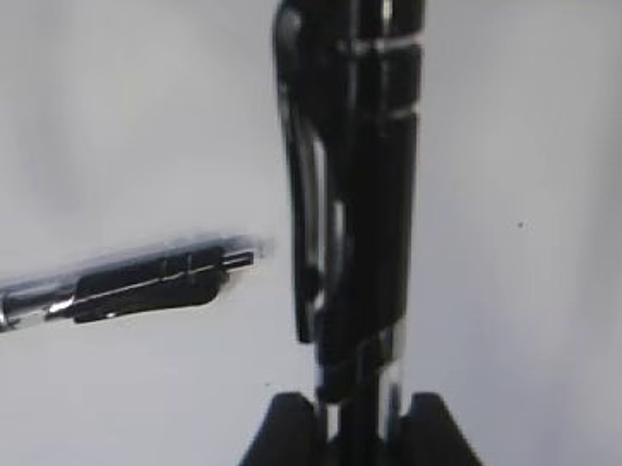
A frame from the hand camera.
What's the as-the-crow-flies distance from the spot at (x=393, y=86) to the spot at (x=125, y=148) (mm)?

About 171 mm

What's the as-the-crow-flies distance from the spot at (x=11, y=381) to the spot at (x=182, y=129) (mm)?

About 96 mm

What's the as-the-crow-flies distance from the spot at (x=227, y=328) to the spot at (x=547, y=184) (mm)?

About 102 mm

Which is closest to the camera between the spot at (x=393, y=86) and the spot at (x=125, y=148)?

The spot at (x=393, y=86)

Please report the distance between the lens and the spot at (x=497, y=62). Measure in mm.

About 224 mm

Work out how far the spot at (x=227, y=328) is from the camera's viewpoint. Measure in mm.

About 251 mm

Say whether the spot at (x=547, y=184) is located less than 170 mm from the camera that shot this. (Y/N)

N

